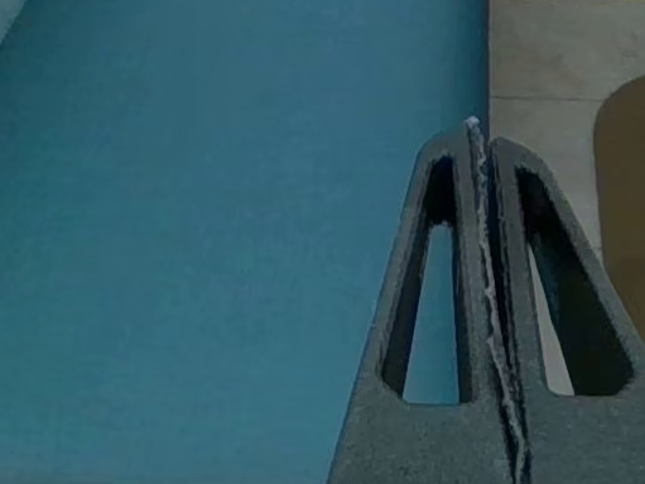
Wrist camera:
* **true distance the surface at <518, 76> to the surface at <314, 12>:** 0.7 metres.
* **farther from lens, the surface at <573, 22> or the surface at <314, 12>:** The surface at <573, 22>.
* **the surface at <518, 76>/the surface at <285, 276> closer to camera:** The surface at <285, 276>.
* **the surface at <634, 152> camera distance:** 1.2 metres.
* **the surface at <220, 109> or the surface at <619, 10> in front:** The surface at <220, 109>.
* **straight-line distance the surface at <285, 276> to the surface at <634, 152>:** 0.8 metres.
